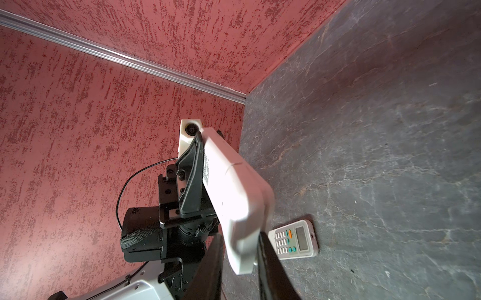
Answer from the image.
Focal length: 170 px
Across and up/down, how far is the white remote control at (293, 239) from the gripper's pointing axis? right by 110 millimetres, then down by 209 millimetres
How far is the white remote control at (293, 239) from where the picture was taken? 325 millimetres
